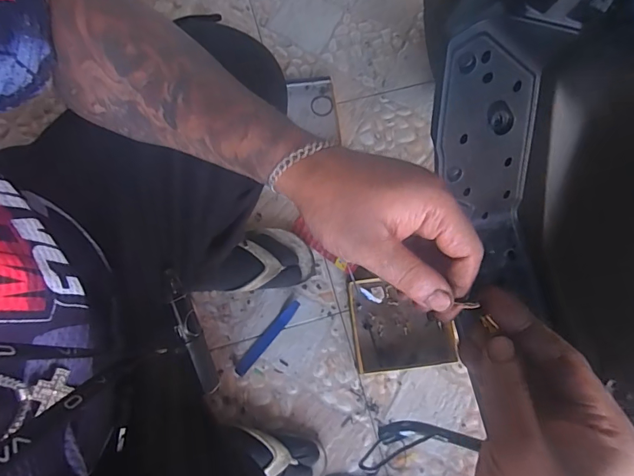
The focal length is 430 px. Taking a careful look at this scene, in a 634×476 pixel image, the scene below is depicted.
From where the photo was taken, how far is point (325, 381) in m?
0.766

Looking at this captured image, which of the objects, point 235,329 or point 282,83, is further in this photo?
point 235,329

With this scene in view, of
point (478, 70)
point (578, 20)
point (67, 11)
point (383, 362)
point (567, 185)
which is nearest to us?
point (67, 11)

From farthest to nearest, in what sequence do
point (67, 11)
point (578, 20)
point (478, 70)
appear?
1. point (478, 70)
2. point (578, 20)
3. point (67, 11)

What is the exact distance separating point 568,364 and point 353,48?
82.9cm

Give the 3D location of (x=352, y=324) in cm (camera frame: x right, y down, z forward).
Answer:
(6.3, 15.4, 75.9)

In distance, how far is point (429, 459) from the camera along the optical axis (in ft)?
2.452

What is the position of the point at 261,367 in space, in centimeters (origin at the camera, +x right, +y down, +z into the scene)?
(-10.0, 23.2, 76.5)

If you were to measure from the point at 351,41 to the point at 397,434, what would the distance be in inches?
29.96

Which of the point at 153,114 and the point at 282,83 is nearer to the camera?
the point at 153,114

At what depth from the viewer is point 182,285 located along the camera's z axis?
38.5 centimetres

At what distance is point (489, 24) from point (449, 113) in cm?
8.0

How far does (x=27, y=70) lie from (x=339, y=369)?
0.648m

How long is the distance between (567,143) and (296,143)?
11.56 inches

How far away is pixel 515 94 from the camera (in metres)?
0.408

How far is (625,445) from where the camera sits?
19.2 centimetres

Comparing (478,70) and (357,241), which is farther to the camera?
(478,70)

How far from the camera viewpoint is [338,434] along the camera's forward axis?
2.465 ft

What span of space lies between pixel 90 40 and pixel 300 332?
0.598 meters

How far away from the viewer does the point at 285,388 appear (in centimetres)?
76.0

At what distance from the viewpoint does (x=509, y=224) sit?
52.0 centimetres

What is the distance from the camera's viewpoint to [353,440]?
0.749m

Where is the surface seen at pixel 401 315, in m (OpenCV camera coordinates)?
(0.156, 0.143, 0.787)
